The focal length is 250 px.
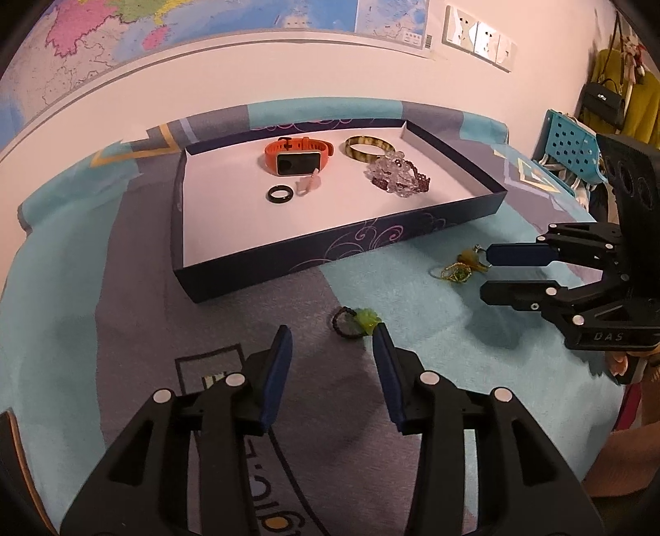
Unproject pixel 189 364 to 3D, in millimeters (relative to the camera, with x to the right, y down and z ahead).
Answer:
(-77, 53, 115)

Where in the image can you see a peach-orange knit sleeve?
(619, 458)

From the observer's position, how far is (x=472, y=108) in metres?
0.418

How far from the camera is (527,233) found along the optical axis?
21.7 cm

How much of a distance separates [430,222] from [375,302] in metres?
0.081

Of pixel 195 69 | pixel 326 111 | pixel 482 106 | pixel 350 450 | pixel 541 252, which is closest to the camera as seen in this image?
pixel 350 450

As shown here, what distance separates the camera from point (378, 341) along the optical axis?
10.9cm

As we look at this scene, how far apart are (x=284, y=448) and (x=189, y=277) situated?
0.330 feet

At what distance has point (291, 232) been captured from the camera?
18.2cm

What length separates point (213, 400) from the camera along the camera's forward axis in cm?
6.5

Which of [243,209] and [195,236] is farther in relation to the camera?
[243,209]

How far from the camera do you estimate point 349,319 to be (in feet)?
0.471

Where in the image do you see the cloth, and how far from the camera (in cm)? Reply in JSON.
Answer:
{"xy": [433, 325], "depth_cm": 14.4}

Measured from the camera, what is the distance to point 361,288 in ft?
0.520

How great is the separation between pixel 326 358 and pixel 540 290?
0.132 m

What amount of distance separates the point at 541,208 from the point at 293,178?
336 millimetres

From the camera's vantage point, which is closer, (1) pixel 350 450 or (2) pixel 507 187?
(1) pixel 350 450

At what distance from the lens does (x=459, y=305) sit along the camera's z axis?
0.506ft

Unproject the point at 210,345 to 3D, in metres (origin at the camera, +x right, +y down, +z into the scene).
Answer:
(-0.067, 0.044, 0.124)
